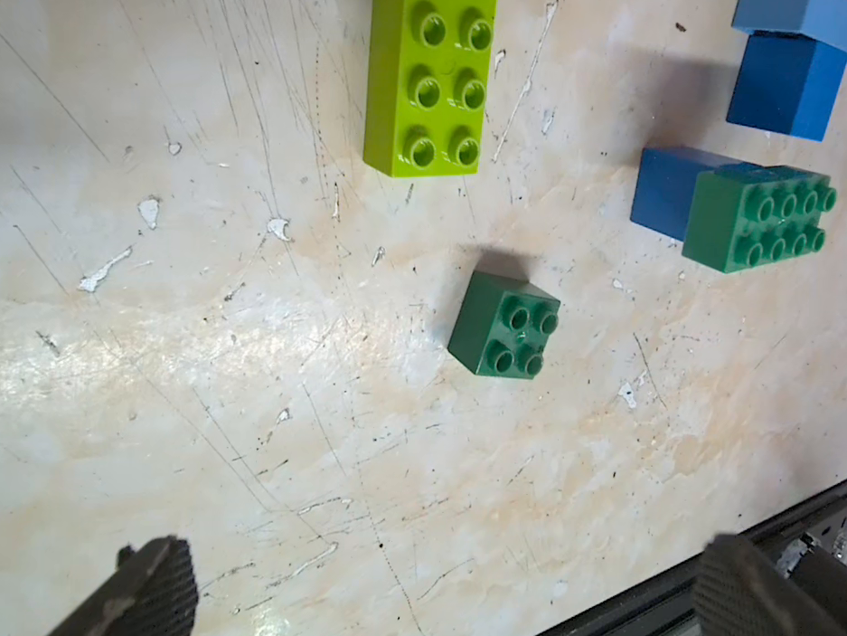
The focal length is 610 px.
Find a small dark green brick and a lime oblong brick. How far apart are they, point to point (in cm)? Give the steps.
Small dark green brick: pixel (503, 327), depth ≈ 22.0 cm
Lime oblong brick: pixel (432, 53), depth ≈ 17.3 cm
Gap across the image ≈ 8.4 cm
Depth gap = 22.0 - 17.3 = 4.7 cm
Straight-line distance = sqrt(gap across the image^2 + depth gap^2) = sqrt(8.4^2 + 4.7^2) = 9.6 cm
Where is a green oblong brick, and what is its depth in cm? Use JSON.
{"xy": [755, 218], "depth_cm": 21.3}
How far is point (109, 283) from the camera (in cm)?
16.0
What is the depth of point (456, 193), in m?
0.22
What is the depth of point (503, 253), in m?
0.24
